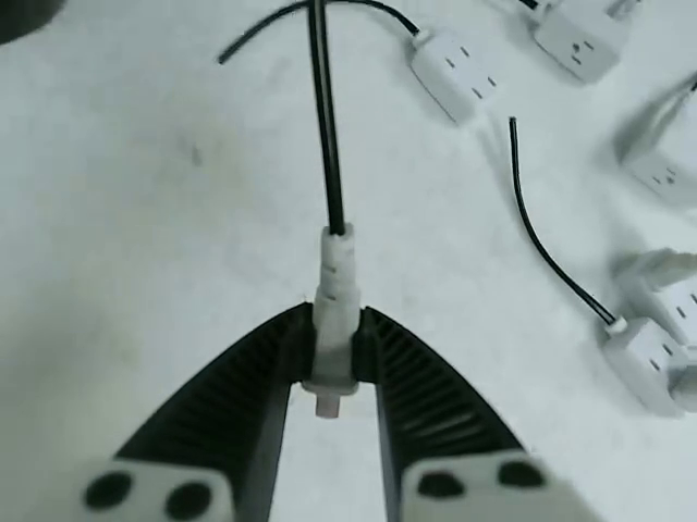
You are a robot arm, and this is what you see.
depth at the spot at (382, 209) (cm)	27.2
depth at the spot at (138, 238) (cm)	24.9
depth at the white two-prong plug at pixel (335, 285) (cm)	12.3
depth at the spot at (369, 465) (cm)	24.3
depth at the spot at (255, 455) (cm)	8.4
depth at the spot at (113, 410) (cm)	23.1
